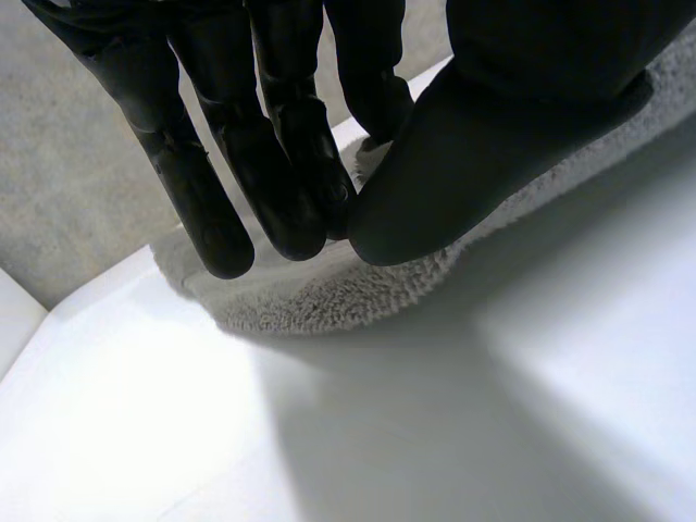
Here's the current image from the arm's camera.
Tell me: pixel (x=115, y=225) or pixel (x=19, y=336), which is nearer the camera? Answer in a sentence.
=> For pixel (x=115, y=225) versus pixel (x=19, y=336), closer to the camera is pixel (x=19, y=336).
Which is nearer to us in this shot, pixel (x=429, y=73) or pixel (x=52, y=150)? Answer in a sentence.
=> For pixel (x=429, y=73) versus pixel (x=52, y=150), closer to the camera is pixel (x=52, y=150).
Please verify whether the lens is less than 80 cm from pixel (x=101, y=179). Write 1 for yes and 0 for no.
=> 1
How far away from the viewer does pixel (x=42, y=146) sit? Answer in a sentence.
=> The depth of pixel (x=42, y=146) is 57.0 cm.
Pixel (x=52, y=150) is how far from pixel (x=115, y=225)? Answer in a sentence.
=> Pixel (x=115, y=225) and pixel (x=52, y=150) sit about 12.5 cm from each other.
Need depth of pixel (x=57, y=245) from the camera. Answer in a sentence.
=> The camera is separated from pixel (x=57, y=245) by 61.5 cm.
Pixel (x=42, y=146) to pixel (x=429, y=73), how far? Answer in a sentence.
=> The actual distance between pixel (x=42, y=146) and pixel (x=429, y=73) is close to 57.4 cm.
